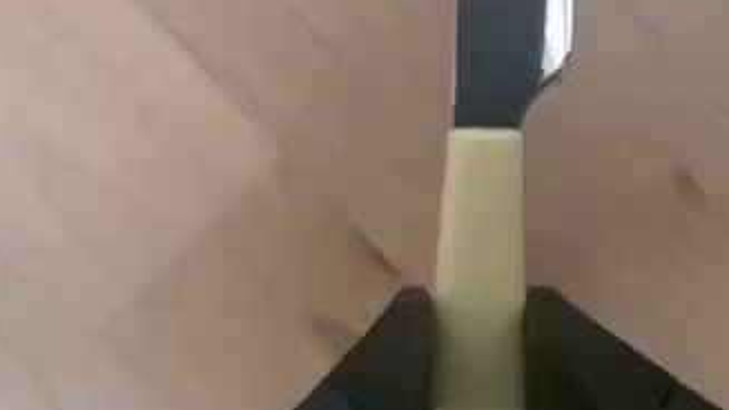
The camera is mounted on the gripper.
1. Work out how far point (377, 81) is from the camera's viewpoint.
11.6 centimetres
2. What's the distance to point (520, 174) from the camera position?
10.7 centimetres
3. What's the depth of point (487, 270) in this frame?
10.4 centimetres
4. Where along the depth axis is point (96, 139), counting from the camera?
12.3 centimetres
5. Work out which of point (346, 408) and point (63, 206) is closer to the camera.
Point (346, 408)
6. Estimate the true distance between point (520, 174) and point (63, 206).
7.7 centimetres
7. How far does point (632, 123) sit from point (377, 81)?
4.1 centimetres
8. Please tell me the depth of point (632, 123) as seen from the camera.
11.2 centimetres
